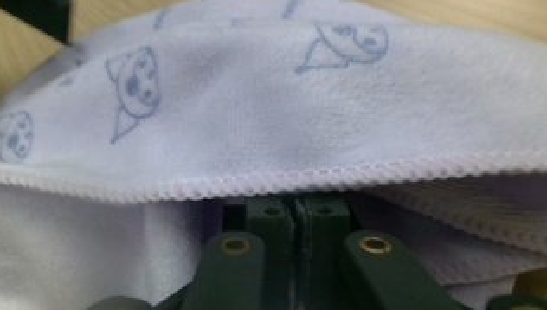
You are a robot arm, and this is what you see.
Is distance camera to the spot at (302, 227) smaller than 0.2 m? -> yep
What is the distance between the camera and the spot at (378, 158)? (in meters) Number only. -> 0.09
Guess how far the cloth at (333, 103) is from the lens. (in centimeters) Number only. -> 10
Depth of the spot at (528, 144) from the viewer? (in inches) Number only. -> 3
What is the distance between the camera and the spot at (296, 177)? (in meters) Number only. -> 0.09
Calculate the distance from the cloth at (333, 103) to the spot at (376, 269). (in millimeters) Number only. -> 47
